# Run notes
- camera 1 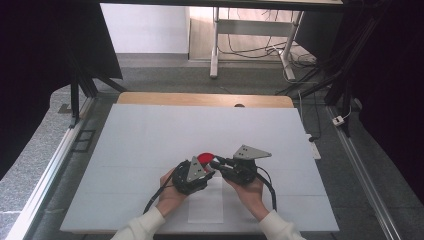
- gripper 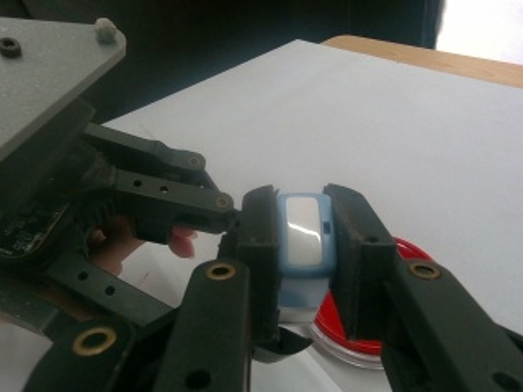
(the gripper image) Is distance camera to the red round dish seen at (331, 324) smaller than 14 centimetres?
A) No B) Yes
A
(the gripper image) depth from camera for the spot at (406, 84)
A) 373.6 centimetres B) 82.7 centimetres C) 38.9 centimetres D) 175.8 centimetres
C
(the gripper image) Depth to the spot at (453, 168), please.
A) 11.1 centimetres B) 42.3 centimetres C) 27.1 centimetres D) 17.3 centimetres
C
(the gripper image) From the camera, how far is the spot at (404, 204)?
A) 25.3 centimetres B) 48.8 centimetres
A
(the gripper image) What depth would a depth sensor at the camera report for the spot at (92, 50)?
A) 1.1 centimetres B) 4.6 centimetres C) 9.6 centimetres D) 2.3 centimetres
C
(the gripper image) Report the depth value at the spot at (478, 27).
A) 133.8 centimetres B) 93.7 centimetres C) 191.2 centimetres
A
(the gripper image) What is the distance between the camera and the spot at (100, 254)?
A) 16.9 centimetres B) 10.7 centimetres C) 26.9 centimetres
A
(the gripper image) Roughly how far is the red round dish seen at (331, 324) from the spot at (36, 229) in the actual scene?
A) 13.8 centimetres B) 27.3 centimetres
A
